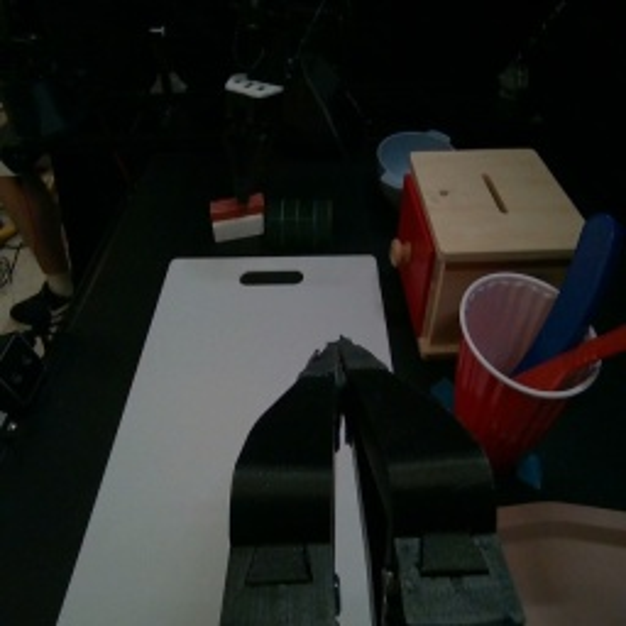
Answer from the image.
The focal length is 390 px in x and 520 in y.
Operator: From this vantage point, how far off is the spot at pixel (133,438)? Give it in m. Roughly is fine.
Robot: roughly 0.37 m
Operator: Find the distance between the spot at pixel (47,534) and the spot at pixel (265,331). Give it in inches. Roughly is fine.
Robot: roughly 10 in
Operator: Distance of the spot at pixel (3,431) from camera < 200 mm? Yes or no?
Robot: no
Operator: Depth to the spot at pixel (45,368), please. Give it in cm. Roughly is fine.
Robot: roughly 41 cm
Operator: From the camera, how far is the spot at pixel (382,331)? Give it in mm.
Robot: roughly 453 mm
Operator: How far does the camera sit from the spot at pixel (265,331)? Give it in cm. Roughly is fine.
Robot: roughly 45 cm
